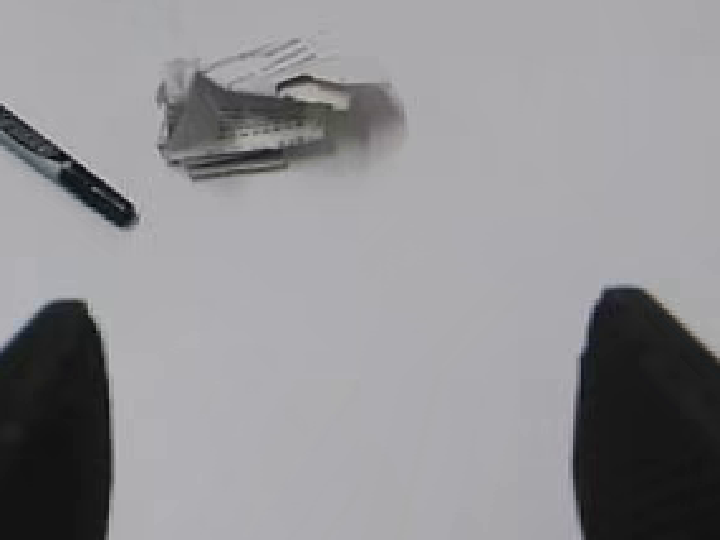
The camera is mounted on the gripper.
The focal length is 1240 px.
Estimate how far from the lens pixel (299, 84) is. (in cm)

40.6

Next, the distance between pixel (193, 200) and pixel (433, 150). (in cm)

8.1

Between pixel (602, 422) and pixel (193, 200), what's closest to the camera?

pixel (602, 422)

